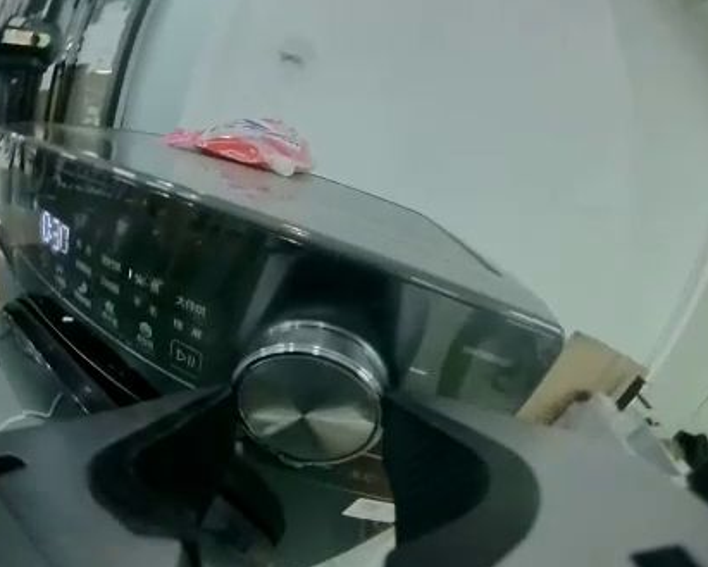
Prompt: distance from camera to pixel (188, 247)?
Response: 9.2cm

Prompt: depth of the pink detergent pouch at (243, 145)
Response: 27.5cm

Prompt: Need depth of pixel (93, 273) from the camera.
Response: 9.2cm

Prompt: distance from camera to pixel (355, 52)?
Response: 64.0cm

Prompt: Find the real distance, not the image one, between the pink detergent pouch at (243, 145) and pixel (390, 352).
Response: 30.1cm

Prompt: What's the z-distance of pixel (550, 226) from the camera?
Response: 76.4cm

